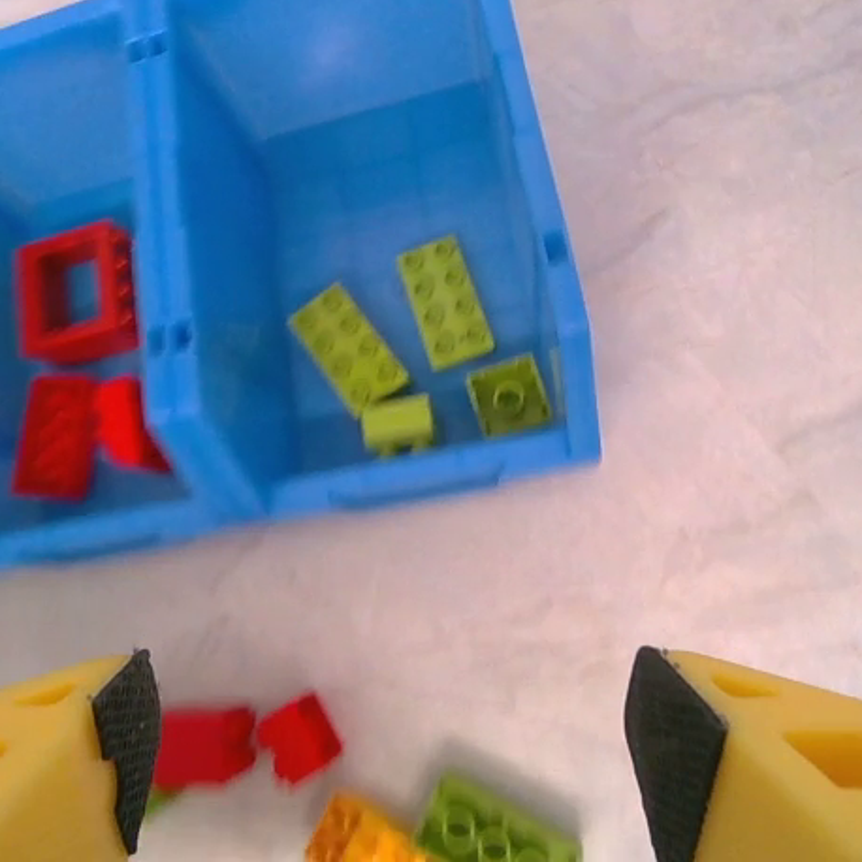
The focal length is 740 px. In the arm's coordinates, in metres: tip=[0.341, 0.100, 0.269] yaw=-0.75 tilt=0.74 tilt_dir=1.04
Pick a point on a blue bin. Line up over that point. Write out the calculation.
Blue bin: pixel (407, 477)
Where the gripper would land: (500, 633)
Gap right in the image ≈ -0.033 m
Gap up in the image ≈ 0.063 m
Image right, in the arm's axes = (cos(yaw), sin(yaw)) = (cos(-0.75), sin(-0.75)) = (0.732, -0.682)
Image up, in the arm's axes = (-sin(yaw), cos(yaw)) = (0.682, 0.732)
Move = gap right * image right + gap up * image up = -0.033 * (0.732, -0.682) + 0.063 * (0.682, 0.732) = (0.019, 0.069) m
Target = tip + move = (0.341, 0.100) + (0.019, 0.069) = (0.360, 0.169) m
Distance to move = sqrt(0.019^2 + 0.069^2) = 0.072 m
Already lined up (within 0.02 m)? 0.072 >= 0.02, so no
